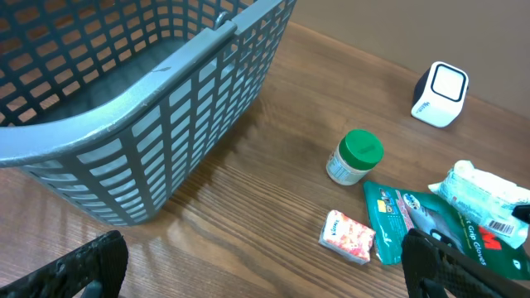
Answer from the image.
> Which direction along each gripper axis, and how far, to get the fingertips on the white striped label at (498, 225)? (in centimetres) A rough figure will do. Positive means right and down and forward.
[33, 19, 22]
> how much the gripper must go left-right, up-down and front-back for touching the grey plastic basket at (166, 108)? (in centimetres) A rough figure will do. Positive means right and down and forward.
[-7, -1, 11]
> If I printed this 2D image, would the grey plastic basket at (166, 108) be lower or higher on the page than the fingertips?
higher
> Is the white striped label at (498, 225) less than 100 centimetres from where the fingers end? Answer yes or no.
yes
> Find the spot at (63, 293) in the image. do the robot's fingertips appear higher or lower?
higher
